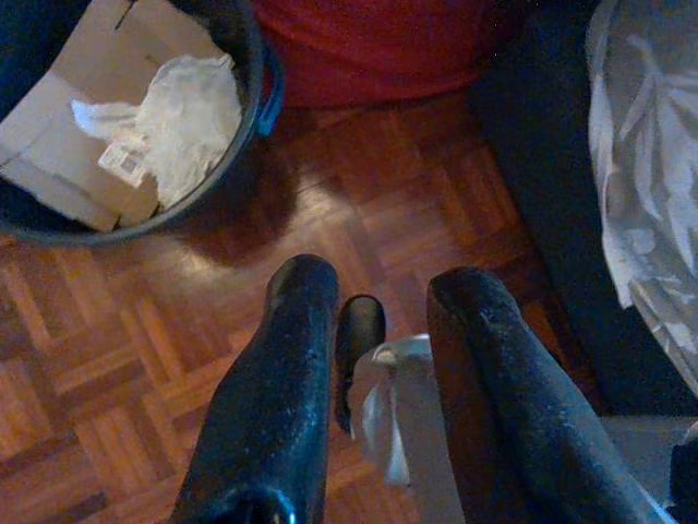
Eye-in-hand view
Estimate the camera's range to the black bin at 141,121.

19.0 inches

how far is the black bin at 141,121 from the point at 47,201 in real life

5.0 inches

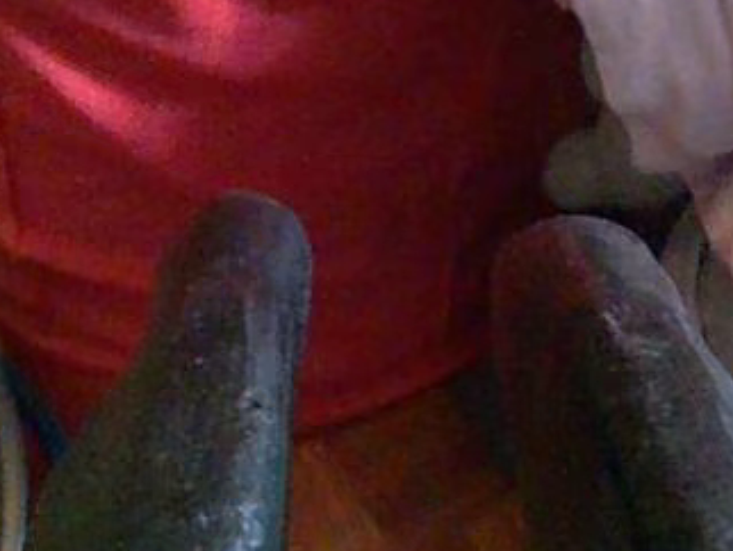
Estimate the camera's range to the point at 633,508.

2.5 inches

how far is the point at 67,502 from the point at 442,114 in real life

14.0 inches

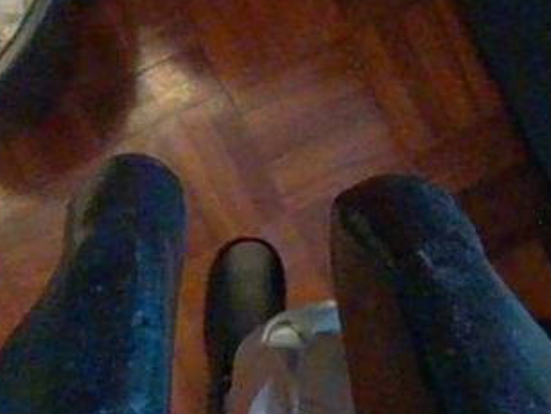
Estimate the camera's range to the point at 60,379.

2.4 inches

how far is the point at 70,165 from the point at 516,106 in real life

15.7 inches

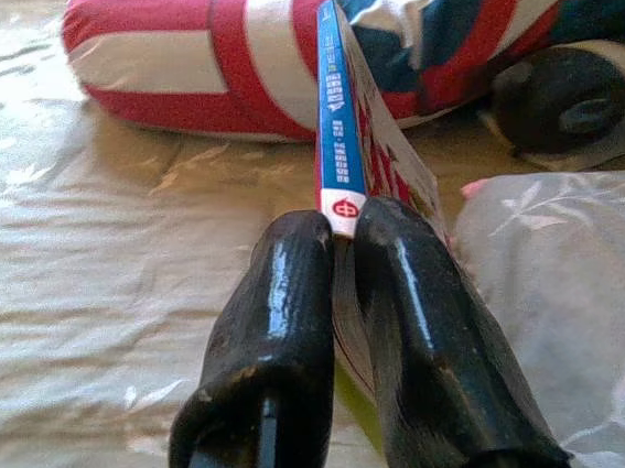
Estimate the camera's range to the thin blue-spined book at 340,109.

5.3 inches

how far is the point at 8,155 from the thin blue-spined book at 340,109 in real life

27.6 inches

